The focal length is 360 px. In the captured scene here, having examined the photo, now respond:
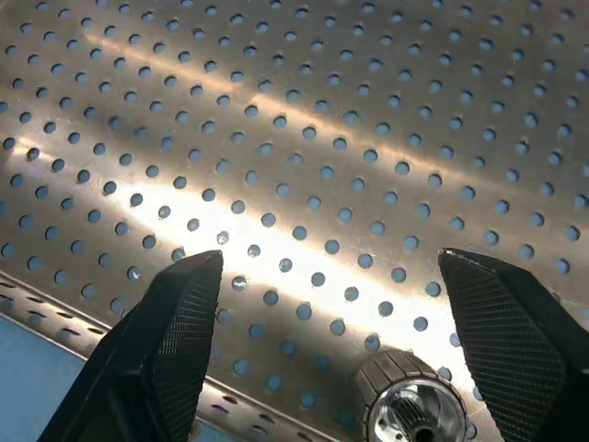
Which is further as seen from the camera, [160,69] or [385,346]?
[160,69]

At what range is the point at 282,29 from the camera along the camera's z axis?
209 mm

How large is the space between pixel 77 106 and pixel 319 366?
19.0cm

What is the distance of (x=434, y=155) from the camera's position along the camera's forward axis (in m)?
0.19

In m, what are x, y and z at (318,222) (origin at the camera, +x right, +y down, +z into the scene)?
(0.015, 0.001, 0.181)

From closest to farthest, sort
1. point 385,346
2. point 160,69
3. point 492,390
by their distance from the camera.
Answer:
1. point 492,390
2. point 385,346
3. point 160,69

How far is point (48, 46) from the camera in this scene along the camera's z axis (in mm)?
213

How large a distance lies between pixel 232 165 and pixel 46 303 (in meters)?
0.11

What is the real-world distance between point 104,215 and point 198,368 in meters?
0.14

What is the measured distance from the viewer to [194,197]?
0.19 meters

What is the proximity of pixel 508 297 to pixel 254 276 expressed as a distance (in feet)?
0.39

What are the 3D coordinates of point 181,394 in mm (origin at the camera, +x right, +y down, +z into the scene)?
(-21, 34, 70)

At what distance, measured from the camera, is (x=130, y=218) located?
0.19 metres

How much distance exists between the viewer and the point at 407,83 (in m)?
0.20

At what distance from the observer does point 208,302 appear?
0.09 m

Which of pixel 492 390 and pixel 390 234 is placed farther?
pixel 390 234

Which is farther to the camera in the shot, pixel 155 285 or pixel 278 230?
pixel 278 230

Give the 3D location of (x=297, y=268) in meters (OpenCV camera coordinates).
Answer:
(0.004, 0.023, 0.176)

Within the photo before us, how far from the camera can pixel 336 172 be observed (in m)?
0.19

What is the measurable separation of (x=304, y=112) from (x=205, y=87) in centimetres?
5.7

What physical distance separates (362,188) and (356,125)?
3.5 cm

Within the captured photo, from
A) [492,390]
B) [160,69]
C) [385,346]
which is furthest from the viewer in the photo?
[160,69]

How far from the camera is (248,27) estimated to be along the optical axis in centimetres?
21.0
